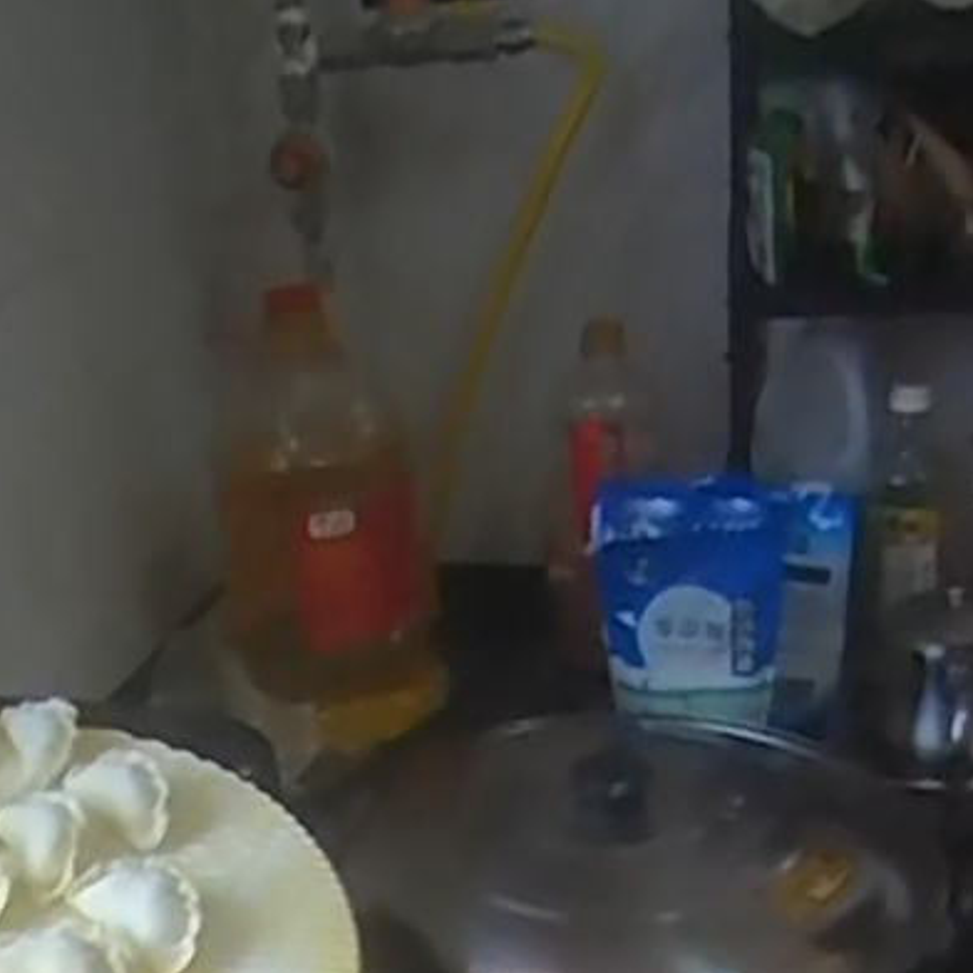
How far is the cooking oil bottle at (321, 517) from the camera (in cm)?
120.3
